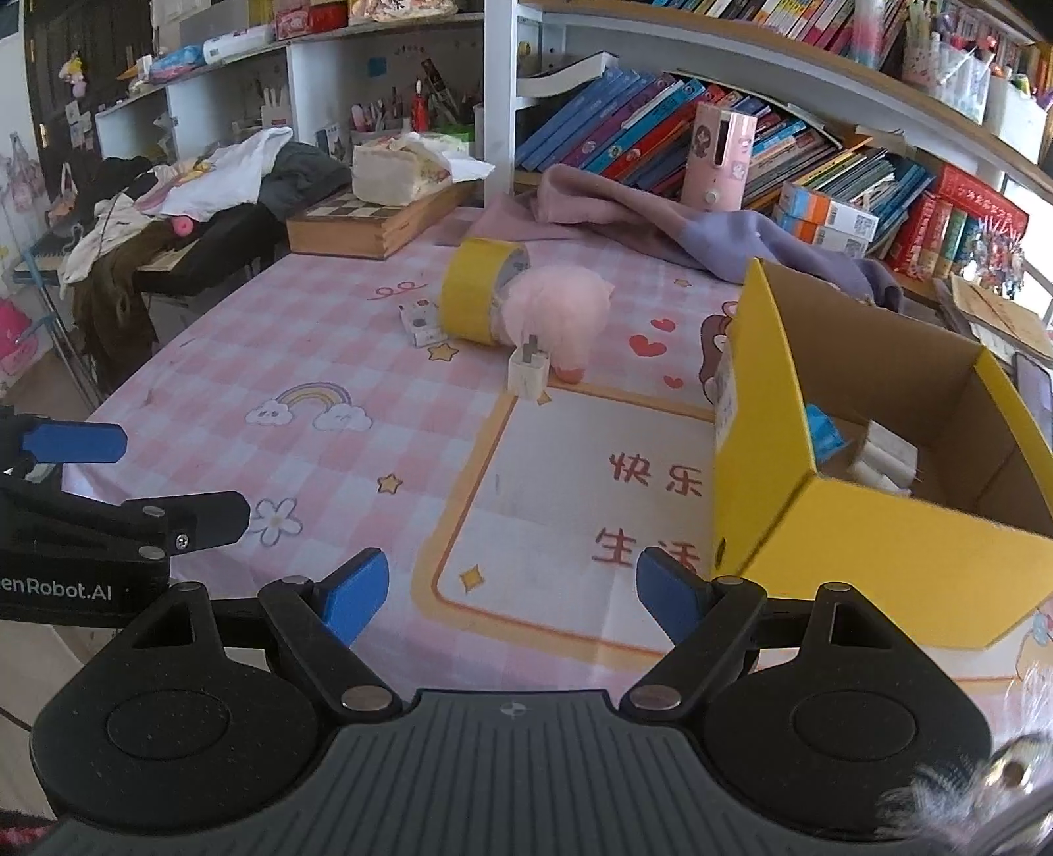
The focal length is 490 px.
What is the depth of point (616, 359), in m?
0.403
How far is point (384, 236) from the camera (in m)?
0.513
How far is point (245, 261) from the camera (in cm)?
63.4
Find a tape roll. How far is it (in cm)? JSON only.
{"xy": [480, 268], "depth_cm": 35.9}
